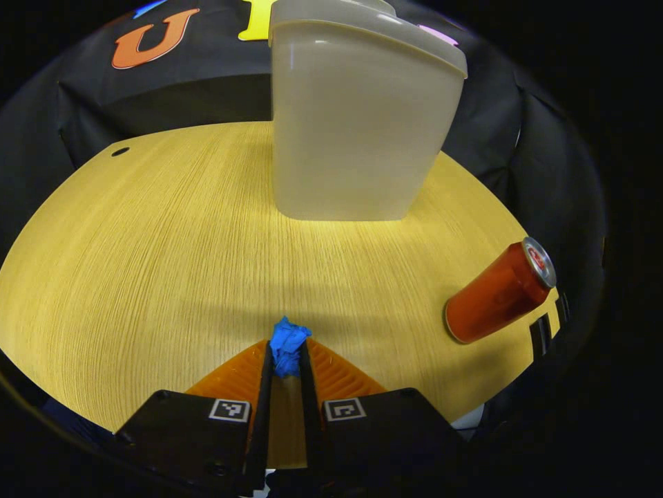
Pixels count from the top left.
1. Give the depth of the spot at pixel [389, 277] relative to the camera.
0.215 m
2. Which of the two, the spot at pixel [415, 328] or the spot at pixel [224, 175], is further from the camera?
The spot at pixel [224, 175]
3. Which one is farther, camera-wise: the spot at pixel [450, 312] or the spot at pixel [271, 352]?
The spot at pixel [450, 312]
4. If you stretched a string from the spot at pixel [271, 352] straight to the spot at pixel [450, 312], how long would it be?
0.165 m
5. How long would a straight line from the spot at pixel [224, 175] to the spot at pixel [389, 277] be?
0.278 m
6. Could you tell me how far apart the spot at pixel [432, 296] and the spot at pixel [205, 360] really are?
0.216 m
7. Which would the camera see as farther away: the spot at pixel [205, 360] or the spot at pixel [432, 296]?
The spot at pixel [432, 296]
